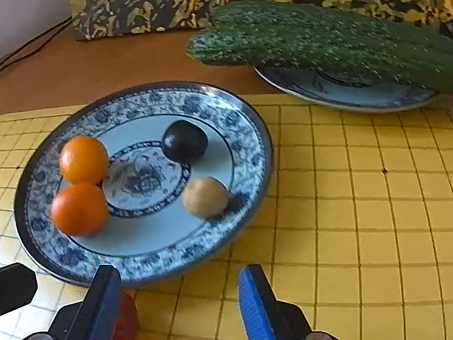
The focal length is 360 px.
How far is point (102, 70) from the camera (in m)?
0.374
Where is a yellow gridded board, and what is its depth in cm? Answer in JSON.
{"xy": [381, 226], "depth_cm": 17.7}
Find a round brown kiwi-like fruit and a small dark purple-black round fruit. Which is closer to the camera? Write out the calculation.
Round brown kiwi-like fruit: pixel (205, 197), depth ≈ 19.0 cm
Small dark purple-black round fruit: pixel (182, 140), depth ≈ 22.2 cm
Depths: 19.0 < 22.2
Answer: round brown kiwi-like fruit
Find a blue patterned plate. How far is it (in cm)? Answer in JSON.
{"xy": [150, 236], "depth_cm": 20.2}
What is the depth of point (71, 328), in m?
0.083
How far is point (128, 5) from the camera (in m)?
0.395
